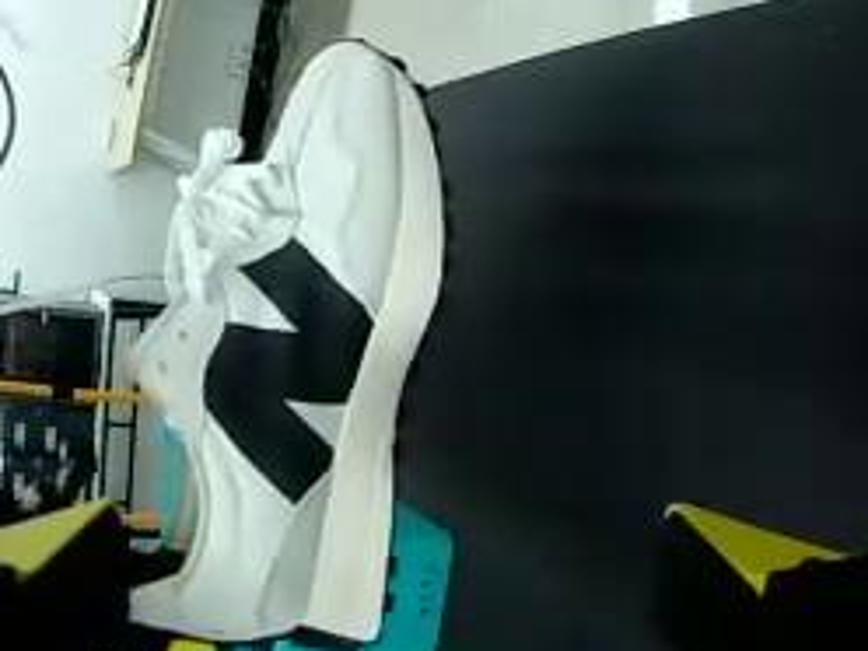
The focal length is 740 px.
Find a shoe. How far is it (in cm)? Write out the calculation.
Pixel: (306, 250)
Endpoints: (157, 319), (409, 364)
Apparent size = √((409 - 157)² + (364 - 319)²) = 256 px
True size ≈ 10.9 cm
Distance = focal length · true size / apparent size = 740 · 10.9 / 256 = 31.5 cm
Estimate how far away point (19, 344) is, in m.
2.62
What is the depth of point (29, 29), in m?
2.94
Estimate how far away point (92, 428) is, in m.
2.76
